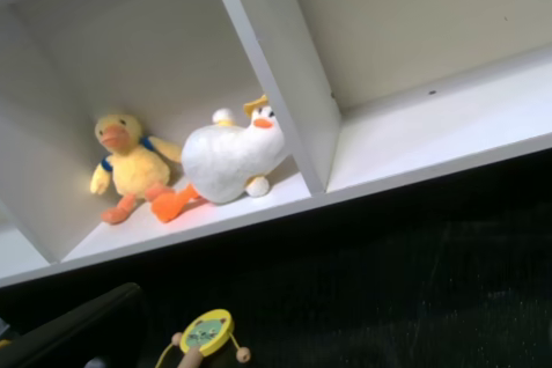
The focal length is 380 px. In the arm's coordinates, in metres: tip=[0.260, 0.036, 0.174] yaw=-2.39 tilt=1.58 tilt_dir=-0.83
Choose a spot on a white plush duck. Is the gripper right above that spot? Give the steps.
White plush duck: pixel (233, 153)
Going straight down, the gripper lands: below the picture
Gap right in the picture ~ -0.108 m
Gap up in the picture ~ 0.239 m
Picture right, in the arm's axes = (cos(yaw), sin(yaw)) = (cos(-2.39), sin(-2.39)) = (-0.731, -0.683)
Picture up, in the arm's axes = (-sin(yaw), cos(yaw)) = (0.683, -0.731)
Move = gap right * picture right + gap up * picture up = -0.108 * (-0.731, -0.683) + 0.239 * (0.683, -0.731) = (0.242, -0.101) m
Target = tip + move = (0.260, 0.036) + (0.242, -0.101) = (0.502, -0.065) m
Length of the move = sqrt(0.242**2 + (-0.101)**2) = 0.262 m
Lined up (within 0.02 m)? 0.262 >= 0.02, so no
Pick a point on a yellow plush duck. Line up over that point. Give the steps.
Yellow plush duck: pixel (135, 164)
Going straight down, the gripper lands: below the picture
Gap right in the picture ~ -0.260 m
Gap up in the picture ~ 0.327 m
Picture right, in the arm's axes = (cos(yaw), sin(yaw)) = (cos(-2.39), sin(-2.39)) = (-0.731, -0.683)
Picture up, in the arm's axes = (-sin(yaw), cos(yaw)) = (0.683, -0.731)
Move = gap right * picture right + gap up * picture up = -0.260 * (-0.731, -0.683) + 0.327 * (0.683, -0.731) = (0.413, -0.061) m
Target = tip + move = (0.260, 0.036) + (0.413, -0.061) = (0.673, -0.025) m
Length of the move = sqrt(0.413**2 + (-0.061)**2) = 0.417 m
Lined up before moving (within 0.02 m)? 0.417 >= 0.02, so no
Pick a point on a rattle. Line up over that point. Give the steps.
Rattle: pixel (207, 335)
Going straight down, the gripper lands: below the picture
Gap right in the picture ~ -0.182 m
Gap up in the picture ~ 0.161 m
Picture right, in the arm's axes = (cos(yaw), sin(yaw)) = (cos(-2.39), sin(-2.39)) = (-0.731, -0.683)
Picture up, in the arm's axes = (-sin(yaw), cos(yaw)) = (0.683, -0.731)
Move = gap right * picture right + gap up * picture up = -0.182 * (-0.731, -0.683) + 0.161 * (0.683, -0.731) = (0.243, 0.007) m
Target = tip + move = (0.260, 0.036) + (0.243, 0.007) = (0.503, 0.043) m
Length of the move = sqrt(0.243**2 + 0.007**2) = 0.243 m
Lined up before moving (within 0.02 m)? 0.243 >= 0.02, so no
